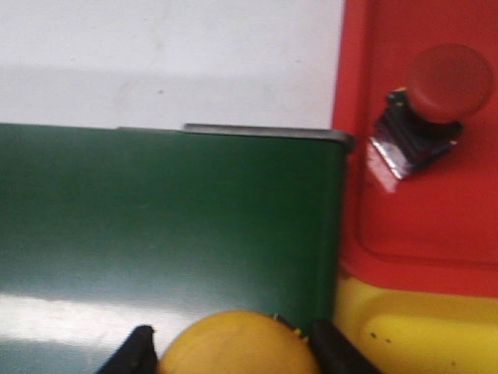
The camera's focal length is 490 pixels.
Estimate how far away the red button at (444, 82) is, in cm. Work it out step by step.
True span ≈ 3.6 cm
Edges: (408, 90), (492, 74)
Apparent span = √((492 − 408)² + (90 − 74)²) = 86 px
Distance = focal length × true span / apparent span = 490 × 3.6 / 86 = 20.5 cm
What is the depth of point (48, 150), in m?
0.23
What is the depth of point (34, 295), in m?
0.22
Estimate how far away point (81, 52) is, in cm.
33.3
